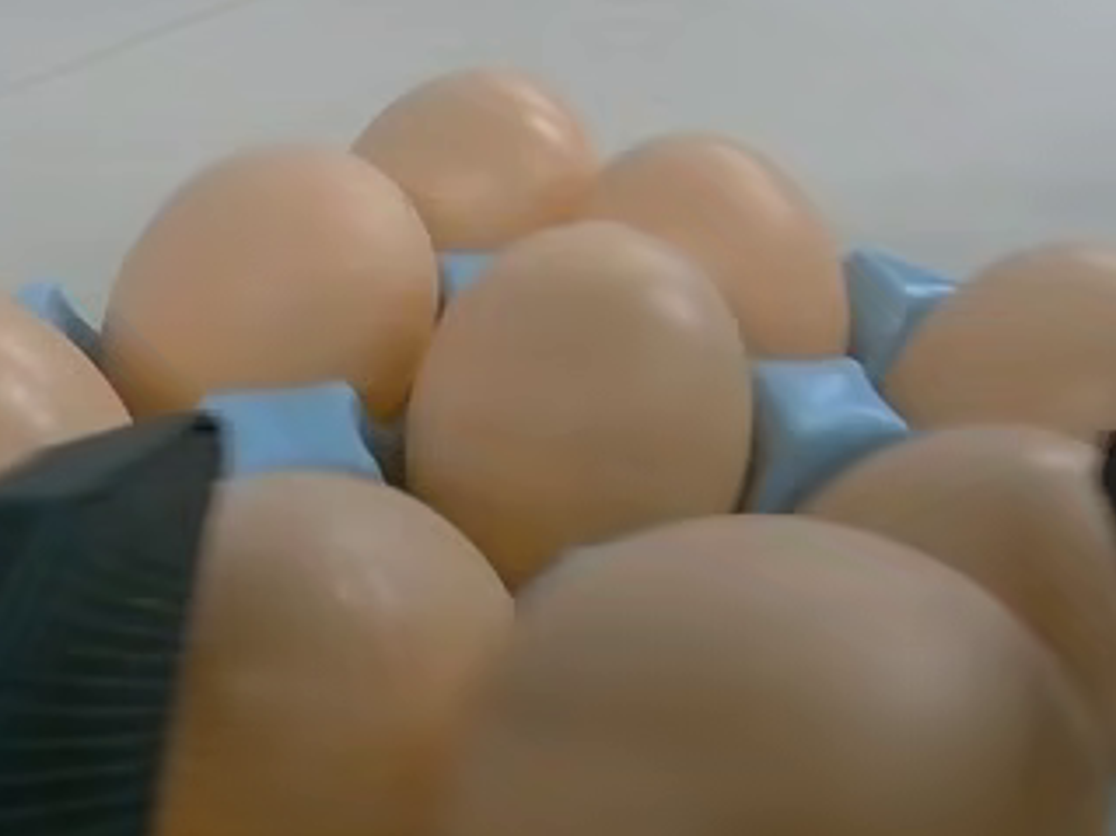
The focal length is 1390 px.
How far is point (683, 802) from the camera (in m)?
0.08
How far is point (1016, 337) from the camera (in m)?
0.17
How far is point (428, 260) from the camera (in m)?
0.17
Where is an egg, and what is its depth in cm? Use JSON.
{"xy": [582, 407], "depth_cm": 14.7}
